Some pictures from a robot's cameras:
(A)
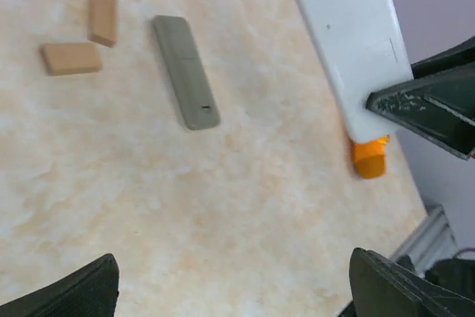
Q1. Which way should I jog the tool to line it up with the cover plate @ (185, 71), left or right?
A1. Left.

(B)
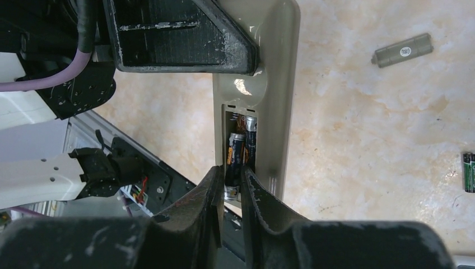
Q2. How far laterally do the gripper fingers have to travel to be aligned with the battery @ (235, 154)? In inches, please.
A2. 0.1 inches to the right.

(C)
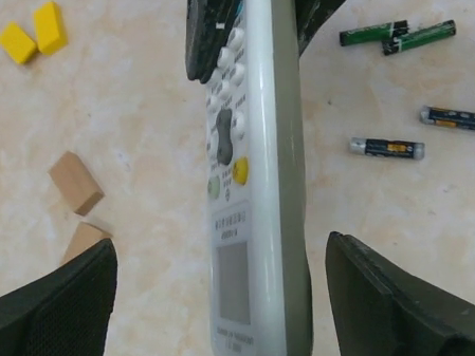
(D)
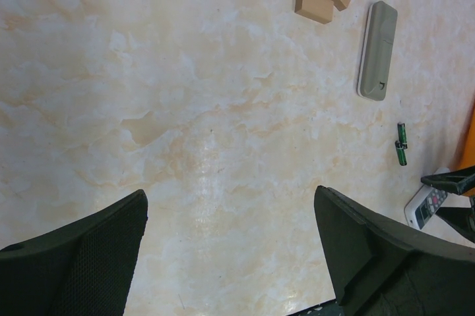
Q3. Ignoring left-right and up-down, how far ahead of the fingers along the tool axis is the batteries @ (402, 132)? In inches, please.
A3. 9.7 inches.

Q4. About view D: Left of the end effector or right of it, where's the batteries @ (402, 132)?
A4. Right.

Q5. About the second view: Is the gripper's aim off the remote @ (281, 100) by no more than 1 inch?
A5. No.

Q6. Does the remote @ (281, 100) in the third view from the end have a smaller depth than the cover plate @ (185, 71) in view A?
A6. Yes.

